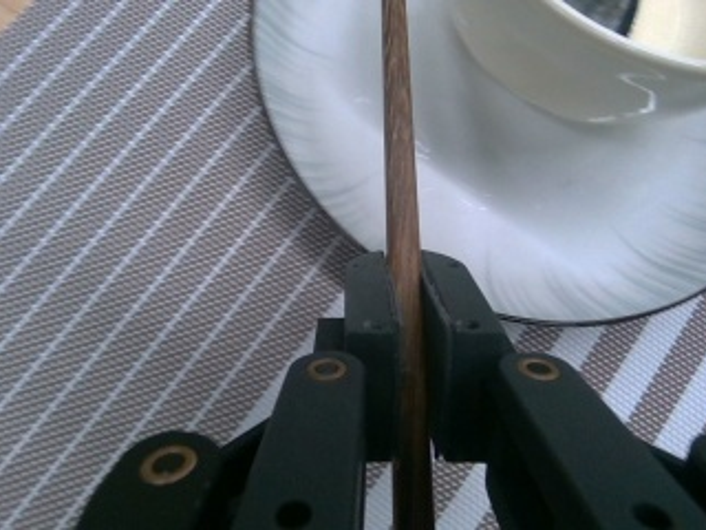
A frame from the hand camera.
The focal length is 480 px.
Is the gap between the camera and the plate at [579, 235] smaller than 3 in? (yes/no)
No

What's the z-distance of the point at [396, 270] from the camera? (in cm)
Depth: 10.2 cm.

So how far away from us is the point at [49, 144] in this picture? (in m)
The point at [49, 144] sits about 0.164 m away.

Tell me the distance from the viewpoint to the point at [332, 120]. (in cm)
Close to 15.9 cm.

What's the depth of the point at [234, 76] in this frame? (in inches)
Maybe 6.7 in.

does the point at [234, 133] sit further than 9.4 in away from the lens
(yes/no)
No

